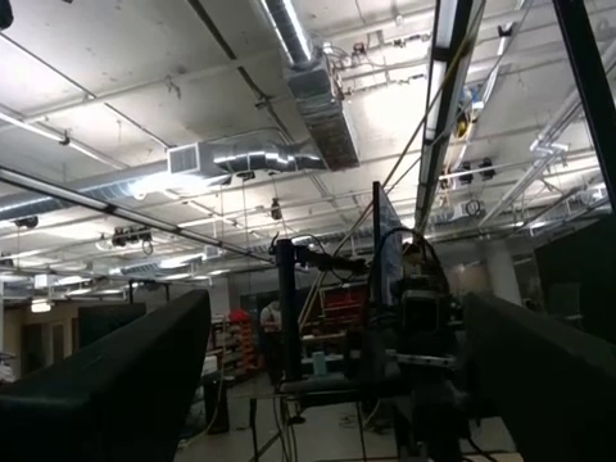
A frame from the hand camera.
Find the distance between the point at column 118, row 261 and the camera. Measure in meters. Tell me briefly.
4.69 meters from the camera.

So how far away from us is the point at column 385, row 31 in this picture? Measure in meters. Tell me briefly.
Maybe 2.77 meters.

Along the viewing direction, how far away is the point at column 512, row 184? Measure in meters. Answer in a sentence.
It's about 4.94 meters away.

